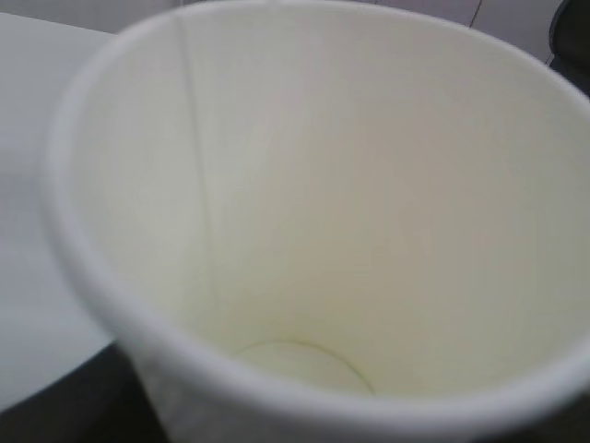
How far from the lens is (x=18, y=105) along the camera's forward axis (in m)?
0.349

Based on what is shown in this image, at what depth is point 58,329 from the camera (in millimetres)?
212

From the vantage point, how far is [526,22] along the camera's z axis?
1.252m

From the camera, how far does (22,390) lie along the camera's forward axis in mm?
188

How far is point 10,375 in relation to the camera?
0.194 metres

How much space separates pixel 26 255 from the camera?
0.242 metres

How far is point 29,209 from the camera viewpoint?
0.267 metres

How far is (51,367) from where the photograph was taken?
19.8 cm

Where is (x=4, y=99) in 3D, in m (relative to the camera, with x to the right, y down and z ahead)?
(-0.224, -0.083, 0.353)

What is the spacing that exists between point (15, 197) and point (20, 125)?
3.30 inches

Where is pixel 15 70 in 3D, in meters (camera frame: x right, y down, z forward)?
(-0.238, -0.116, 0.390)

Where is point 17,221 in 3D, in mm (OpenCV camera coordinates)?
(-157, 8, 259)

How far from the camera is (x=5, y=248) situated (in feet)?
0.796

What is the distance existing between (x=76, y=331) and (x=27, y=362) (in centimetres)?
2.3
